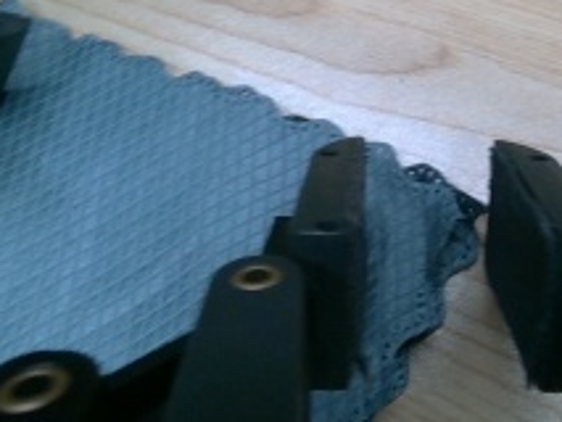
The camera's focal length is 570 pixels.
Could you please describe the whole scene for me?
A blue-grey cloth with a criss-cross diamond texture and a scalloped edge lies on a pale wooden surface. Black gripper parts, some with brass-coloured rings, reach into view in front of it. A bit of dark, lacy edging shows along the rim of the cloth.
Compute the depth of pixel (529, 370) in camera coordinates. A rough figure will do.
Depth: 8 centimeters.
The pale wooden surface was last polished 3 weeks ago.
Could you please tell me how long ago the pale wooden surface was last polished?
It was last polished 3 weeks ago.
Between pixel (378, 325) and the cloth at (91, 201), how far is it? A rough figure will do.
~6 centimeters
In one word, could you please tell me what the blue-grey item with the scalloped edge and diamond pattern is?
Cloth
Find the depth of pixel (378, 325). A rough figure will do.
Roughly 9 centimeters.
Report the depth value at the cloth at (91, 201). A rough figure will do.
Somewhere near 11 centimeters.
